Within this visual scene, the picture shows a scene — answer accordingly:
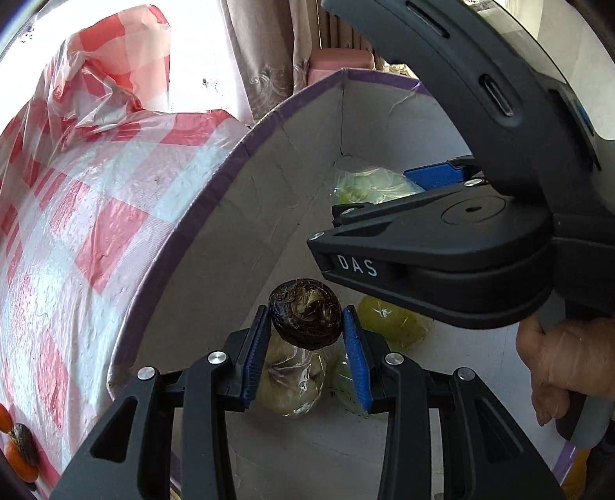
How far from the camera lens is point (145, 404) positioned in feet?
0.16

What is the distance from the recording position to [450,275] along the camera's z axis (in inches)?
1.62

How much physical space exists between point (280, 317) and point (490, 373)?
0.654 feet

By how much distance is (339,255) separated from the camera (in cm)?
8.6

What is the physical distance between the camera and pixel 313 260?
0.22 meters

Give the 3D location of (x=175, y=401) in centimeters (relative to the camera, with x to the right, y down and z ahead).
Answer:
(-4.6, 5.2, 6.2)

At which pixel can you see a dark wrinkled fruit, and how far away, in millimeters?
[306,313], 111 millimeters

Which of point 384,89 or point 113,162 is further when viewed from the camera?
point 384,89

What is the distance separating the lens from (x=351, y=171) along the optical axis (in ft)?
0.87

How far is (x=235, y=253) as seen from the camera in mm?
157

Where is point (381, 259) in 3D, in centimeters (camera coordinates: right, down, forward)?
(2.0, 0.2, 6.2)

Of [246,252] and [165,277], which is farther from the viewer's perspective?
[246,252]

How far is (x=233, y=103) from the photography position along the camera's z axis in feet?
3.00

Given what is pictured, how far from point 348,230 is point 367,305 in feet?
0.36

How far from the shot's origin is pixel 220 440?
4.5 cm

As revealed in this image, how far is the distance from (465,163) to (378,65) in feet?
4.50

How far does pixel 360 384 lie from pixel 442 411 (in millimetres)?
33

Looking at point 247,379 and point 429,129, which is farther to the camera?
point 429,129
